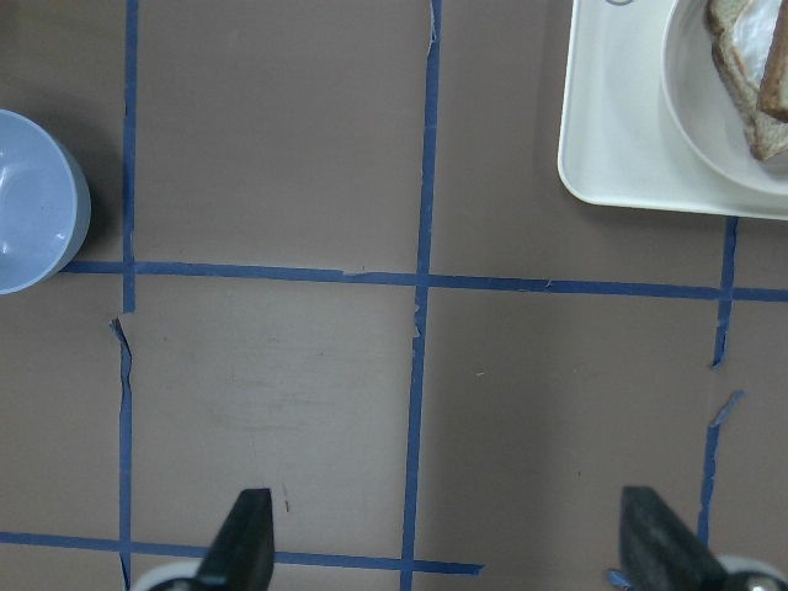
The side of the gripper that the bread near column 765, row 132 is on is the right.
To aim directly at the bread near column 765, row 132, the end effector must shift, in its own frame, up.
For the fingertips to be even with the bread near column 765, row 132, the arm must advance 28.3 centimetres.
